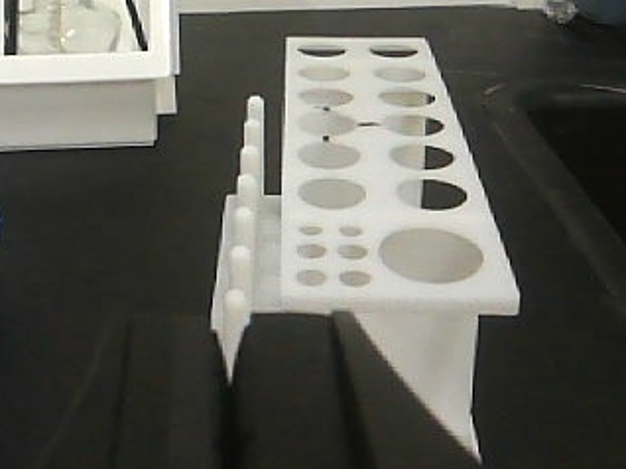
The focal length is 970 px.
**Question:** Tell me the distance between the spot at pixel (508, 428) and the rack at (396, 186).
**Answer:** 4.2 inches.

**Question:** Tell me if the rack at (396, 186) is beyond 6 inches from the camera. (yes/no)
**Answer:** Yes.

**Question:** How far does the camera sit from the spot at pixel (81, 160)?
**Answer:** 22.2 inches.

**Question:** Which object, the spot at pixel (40, 4) or the spot at pixel (22, 253), has more distance to the camera?
**Answer:** The spot at pixel (40, 4).

**Question:** In this photo, does the spot at pixel (16, 395) lie less than 6 inches from the point the shot was taken from? (yes/no)
**Answer:** No.

**Question:** Is the spot at pixel (416, 190) nearer the camera than the spot at pixel (398, 87), or is it the reverse?
**Answer:** The spot at pixel (416, 190).

**Question:** Camera distance of the spot at pixel (508, 428)?
**Answer:** 15.0 inches.

